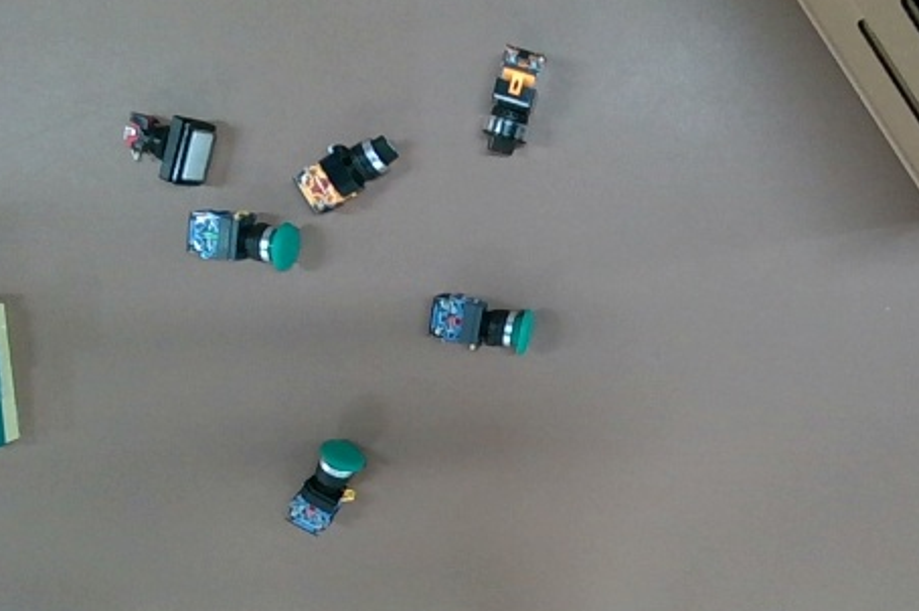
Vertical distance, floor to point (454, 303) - 0.025 meters
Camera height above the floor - 0.632 meters
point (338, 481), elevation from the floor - 0.028 meters
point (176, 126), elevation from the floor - 0.031 meters
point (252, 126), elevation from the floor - 0.000 meters
